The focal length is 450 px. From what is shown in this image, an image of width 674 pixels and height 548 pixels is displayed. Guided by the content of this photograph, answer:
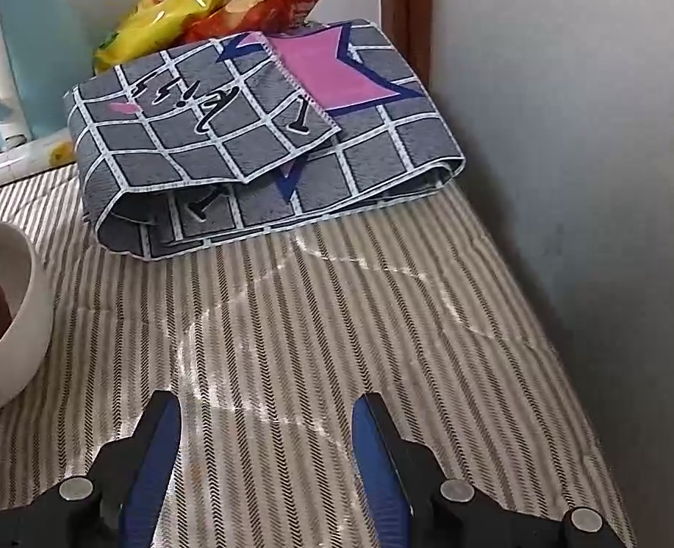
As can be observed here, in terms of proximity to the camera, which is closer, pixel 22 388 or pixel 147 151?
pixel 22 388

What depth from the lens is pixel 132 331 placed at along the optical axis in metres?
0.23

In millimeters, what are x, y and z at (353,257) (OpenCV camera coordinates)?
(10, -10, 274)

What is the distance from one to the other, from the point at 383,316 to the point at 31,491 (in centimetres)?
20.8

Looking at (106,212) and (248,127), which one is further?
(248,127)

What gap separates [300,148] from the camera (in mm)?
289

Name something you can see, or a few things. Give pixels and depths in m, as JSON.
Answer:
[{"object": "folded grey checked cloth", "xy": [258, 141], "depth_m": 0.296}]

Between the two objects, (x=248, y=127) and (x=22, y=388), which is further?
(x=248, y=127)

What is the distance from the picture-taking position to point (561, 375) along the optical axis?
0.726 feet

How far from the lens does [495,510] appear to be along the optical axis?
73mm

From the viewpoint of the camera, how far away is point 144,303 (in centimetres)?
24.6

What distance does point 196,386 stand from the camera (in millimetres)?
213

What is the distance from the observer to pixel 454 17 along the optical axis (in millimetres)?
443

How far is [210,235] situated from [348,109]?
13.3 centimetres

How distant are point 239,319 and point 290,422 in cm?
6.6

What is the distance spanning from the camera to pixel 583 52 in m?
0.28

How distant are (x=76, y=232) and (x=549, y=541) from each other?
1.078 ft

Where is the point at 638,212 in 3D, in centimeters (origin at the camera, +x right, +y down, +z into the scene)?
(22.3, -4.5, 27.7)
